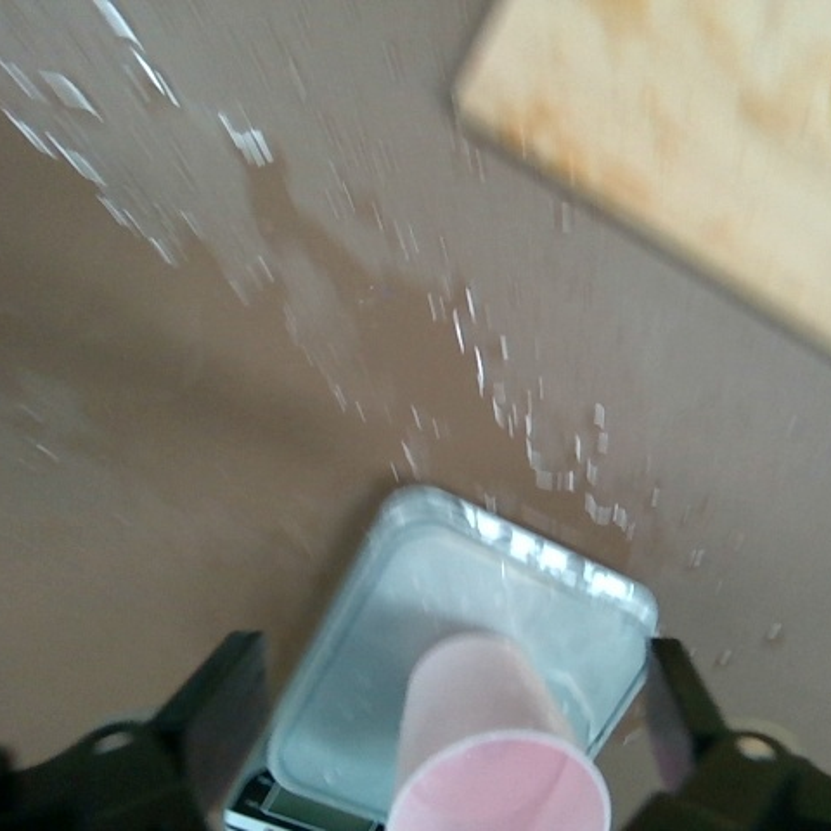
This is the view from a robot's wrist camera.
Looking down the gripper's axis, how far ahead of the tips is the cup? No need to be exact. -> around 6 centimetres
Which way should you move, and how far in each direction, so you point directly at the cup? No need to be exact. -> right: 1 centimetre and down: 6 centimetres
